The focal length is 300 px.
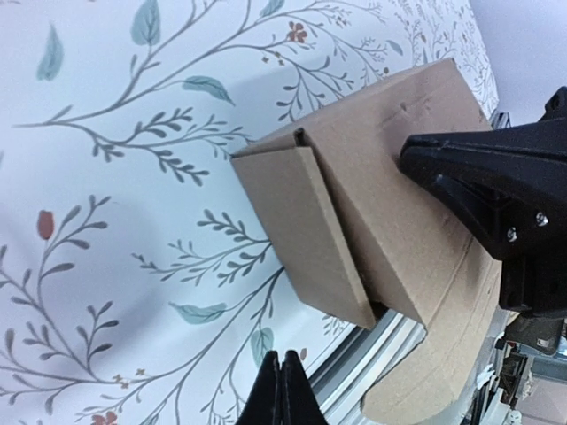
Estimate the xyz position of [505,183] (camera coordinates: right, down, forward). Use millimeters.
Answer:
(81, -9, 88)

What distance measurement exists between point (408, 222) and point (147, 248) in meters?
0.11

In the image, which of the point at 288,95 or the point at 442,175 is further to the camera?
the point at 288,95

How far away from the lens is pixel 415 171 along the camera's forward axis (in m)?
0.11

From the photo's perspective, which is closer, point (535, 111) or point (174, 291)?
point (174, 291)

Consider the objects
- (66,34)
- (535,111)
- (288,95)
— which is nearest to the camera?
(66,34)

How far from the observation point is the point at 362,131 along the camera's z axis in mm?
113

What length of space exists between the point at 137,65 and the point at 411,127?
12.8 cm

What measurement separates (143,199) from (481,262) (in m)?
0.18

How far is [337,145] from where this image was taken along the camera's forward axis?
10.4cm

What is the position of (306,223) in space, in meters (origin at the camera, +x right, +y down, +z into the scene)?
(0.010, 0.006, 0.118)

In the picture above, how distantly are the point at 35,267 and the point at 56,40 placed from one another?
91 mm

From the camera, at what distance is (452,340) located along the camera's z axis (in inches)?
4.66

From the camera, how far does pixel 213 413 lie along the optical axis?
13.5 centimetres

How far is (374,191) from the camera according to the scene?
108 mm

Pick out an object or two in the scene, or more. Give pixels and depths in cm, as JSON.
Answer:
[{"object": "paper box", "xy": [391, 196], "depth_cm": 11.2}]

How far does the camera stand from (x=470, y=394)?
1.592 ft

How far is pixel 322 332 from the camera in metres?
0.18
